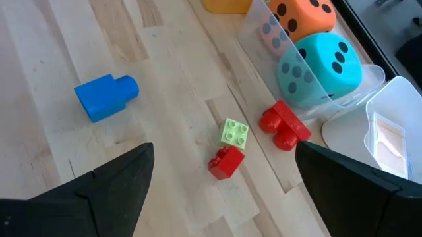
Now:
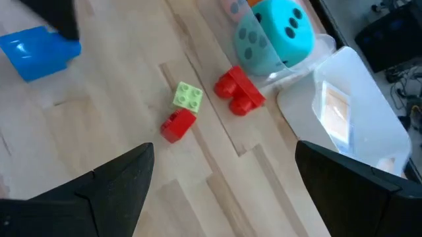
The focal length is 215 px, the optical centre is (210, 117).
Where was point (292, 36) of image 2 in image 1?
[339, 71]
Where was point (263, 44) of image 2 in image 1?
[308, 79]
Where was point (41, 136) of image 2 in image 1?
hidden
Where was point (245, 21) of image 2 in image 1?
[288, 56]
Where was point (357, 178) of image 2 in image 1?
on the gripper
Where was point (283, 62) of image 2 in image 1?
[329, 95]
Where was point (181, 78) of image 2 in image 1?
[227, 114]
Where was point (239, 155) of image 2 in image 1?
[285, 192]
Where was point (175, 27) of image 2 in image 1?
[219, 65]
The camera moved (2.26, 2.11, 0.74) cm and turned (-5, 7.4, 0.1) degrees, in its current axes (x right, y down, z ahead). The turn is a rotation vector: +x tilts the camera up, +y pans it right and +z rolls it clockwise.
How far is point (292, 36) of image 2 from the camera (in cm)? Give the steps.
Match in image 1: (339, 71)
Lens distortion: small
With the camera's turn undone = (339, 71) rotated by (5, -7.4, -0.1) degrees = (306, 54)
Parallax in y = 54 - 36 = 18 px
Pixels from centre = 54 - 117 = -63 px
Depth = (focal length * move down - pixels from centre * move ahead) / parallax = (215 * 2.11 - (-63) * 0.74) / 18 = (453.65 - (-46.62)) / 18 = 500.27 / 18 = 27.8 cm
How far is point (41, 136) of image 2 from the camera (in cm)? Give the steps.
Match in image 1: hidden, so can't triangulate
Depth by eye ≈ 20.0 cm
